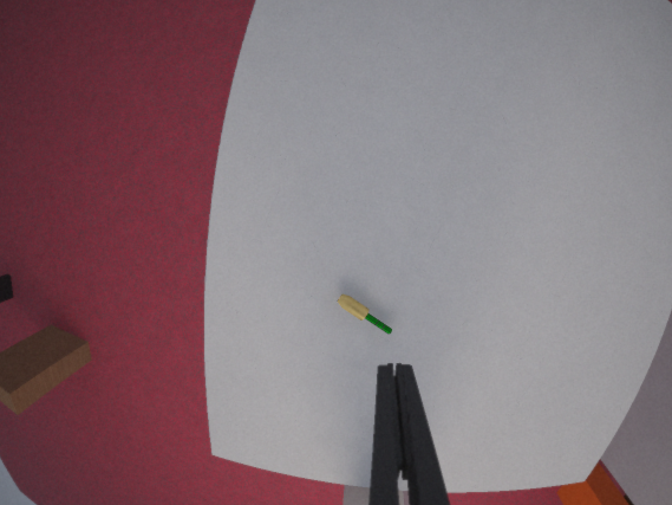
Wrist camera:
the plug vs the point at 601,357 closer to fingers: the plug
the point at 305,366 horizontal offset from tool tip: 0.067 metres to the left
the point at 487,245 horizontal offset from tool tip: 0.109 metres to the right
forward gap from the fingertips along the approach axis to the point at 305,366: 0.158 metres
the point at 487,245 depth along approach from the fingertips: 0.195 metres
